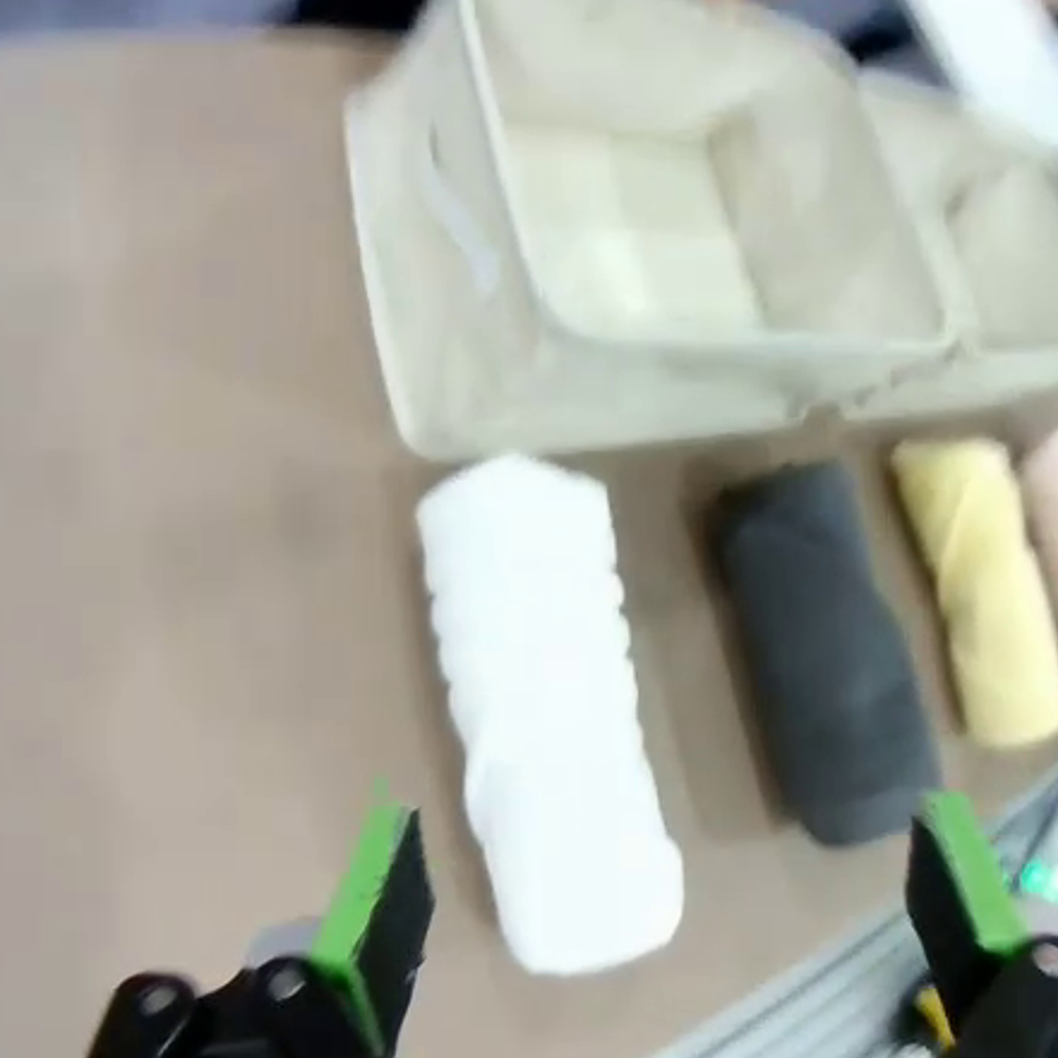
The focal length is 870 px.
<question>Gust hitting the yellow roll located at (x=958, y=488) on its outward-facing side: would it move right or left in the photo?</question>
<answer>left</answer>
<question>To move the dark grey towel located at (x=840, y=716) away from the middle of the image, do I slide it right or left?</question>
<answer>right</answer>
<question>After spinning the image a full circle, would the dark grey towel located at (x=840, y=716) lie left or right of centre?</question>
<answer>right</answer>
